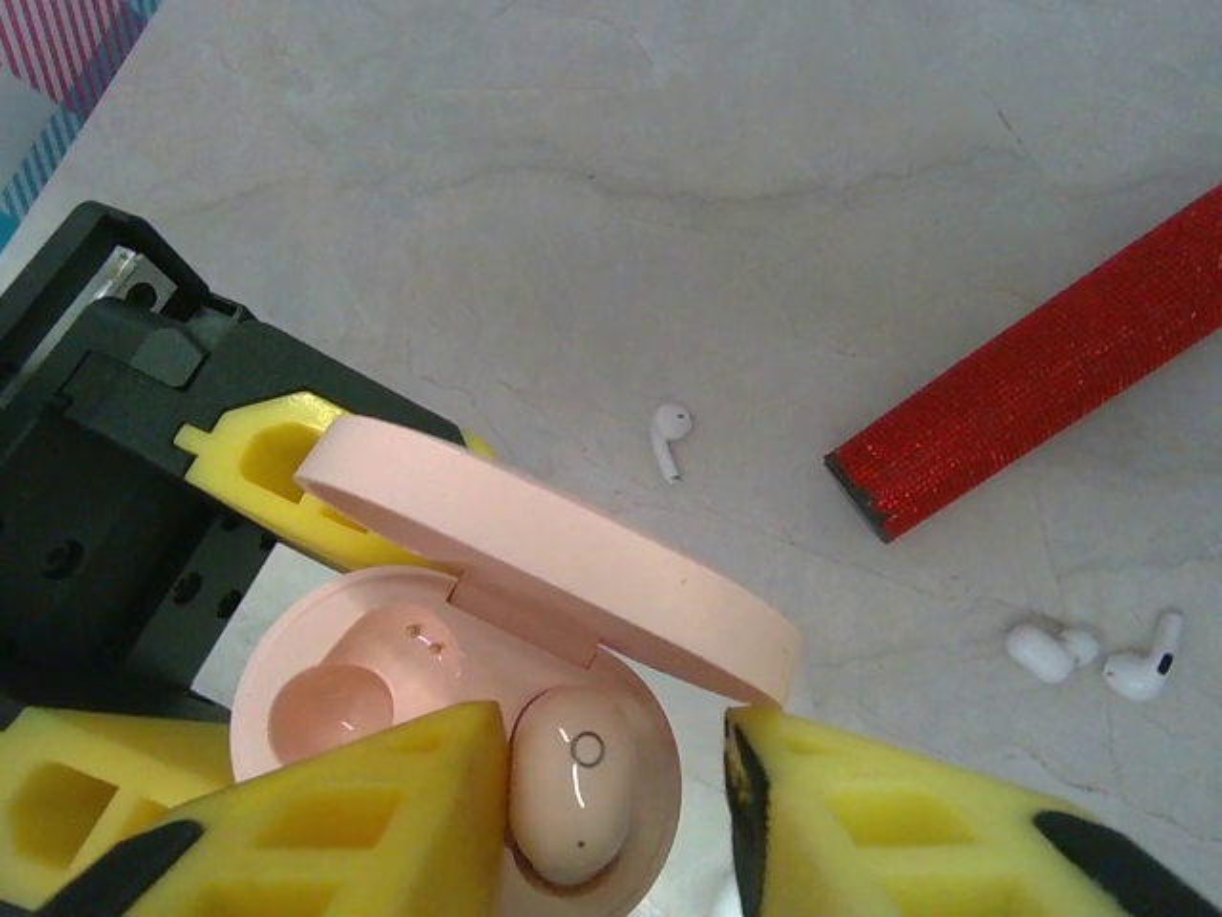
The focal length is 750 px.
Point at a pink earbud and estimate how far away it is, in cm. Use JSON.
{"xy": [573, 774], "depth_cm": 8.8}
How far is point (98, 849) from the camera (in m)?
0.090
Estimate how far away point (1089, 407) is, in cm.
25.1
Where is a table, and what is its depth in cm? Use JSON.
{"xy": [573, 172], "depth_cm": 36.5}
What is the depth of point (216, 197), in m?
0.441
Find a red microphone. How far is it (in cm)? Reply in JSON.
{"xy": [1032, 392], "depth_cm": 24.8}
